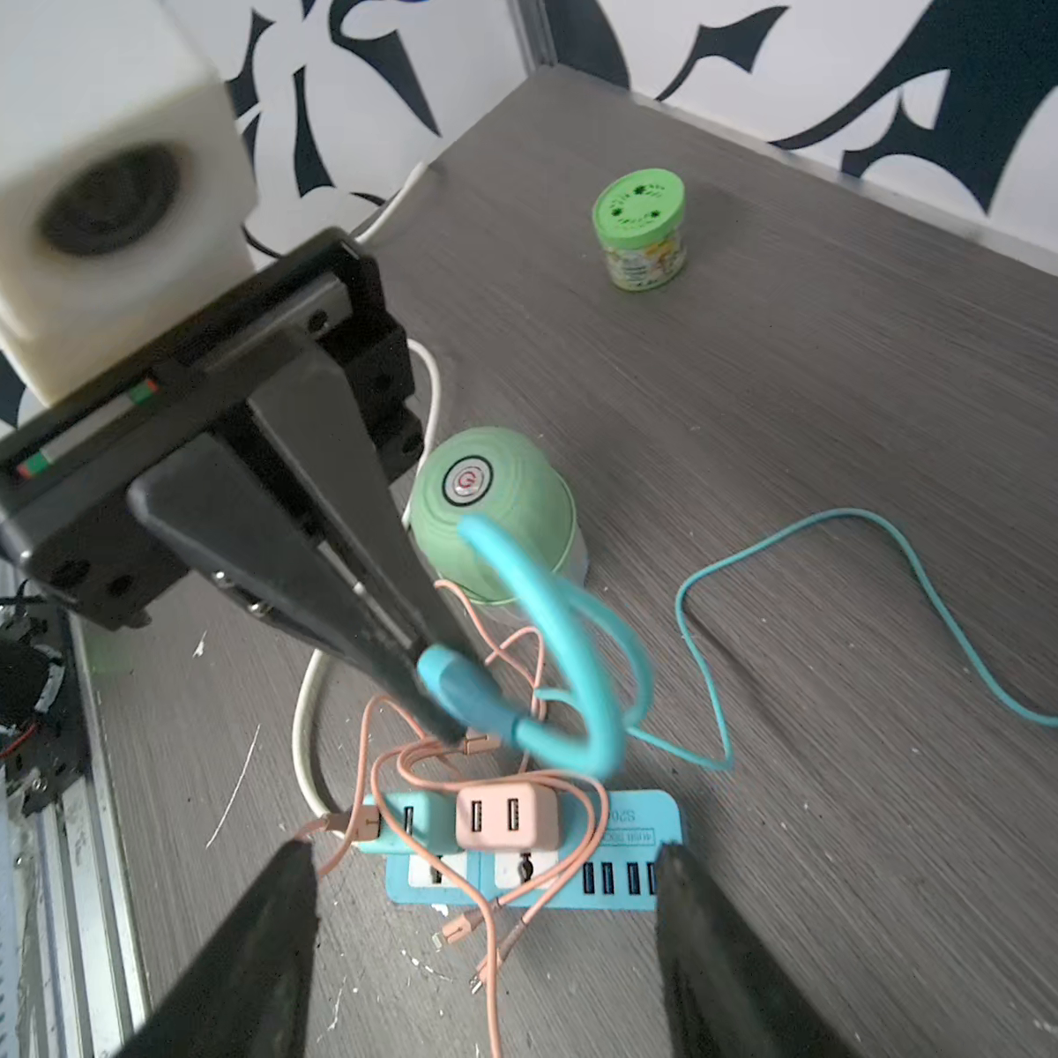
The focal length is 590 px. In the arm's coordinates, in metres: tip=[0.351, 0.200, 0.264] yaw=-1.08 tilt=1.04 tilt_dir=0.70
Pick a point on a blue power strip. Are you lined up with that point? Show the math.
Blue power strip: pixel (614, 879)
Spot straight below the gripper: (677, 903)
Gap right in the picture ≈ -0.025 m
Gap up in the picture ≈ 0.009 m
Picture right, in the arm's axes = (cos(yaw), sin(yaw)) = (cos(-1.08), sin(-1.08)) = (0.471, -0.882)
Picture up, in the arm's axes = (-sin(yaw), cos(yaw)) = (0.882, 0.471)
Move = gap right × picture right + gap up × picture up = -0.025 × (0.471, -0.882) + 0.009 × (0.882, 0.471) = (-0.004, 0.026) m
Goal = tip + move = (0.351, 0.200) + (-0.004, 0.026) = (0.347, 0.226) m
Length of the move = √((-0.004)² + 0.026²) = 0.026 m
Lined up (within 0.02 m)? 0.026 ≥ 0.02, so no
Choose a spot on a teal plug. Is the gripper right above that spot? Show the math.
Teal plug: pixel (420, 809)
Spot straight below the gripper: (677, 903)
Gap right in the picture ≈ -0.106 m
Gap up in the picture ≈ 0.034 m
Picture right, in the arm's axes = (cos(yaw), sin(yaw)) = (cos(-1.08), sin(-1.08)) = (0.471, -0.882)
Picture up, in the arm's axes = (-sin(yaw), cos(yaw)) = (0.882, 0.471)
Move = gap right × picture right + gap up × picture up = -0.106 × (0.471, -0.882) + 0.034 × (0.882, 0.471) = (-0.020, 0.110) m
Goal = tip + move = (0.351, 0.200) + (-0.020, 0.110) = (0.331, 0.310) m
Length of the move = √((-0.020)² + 0.110²) = 0.112 m
Lined up (within 0.02 m)? 0.112 ≥ 0.02, so no
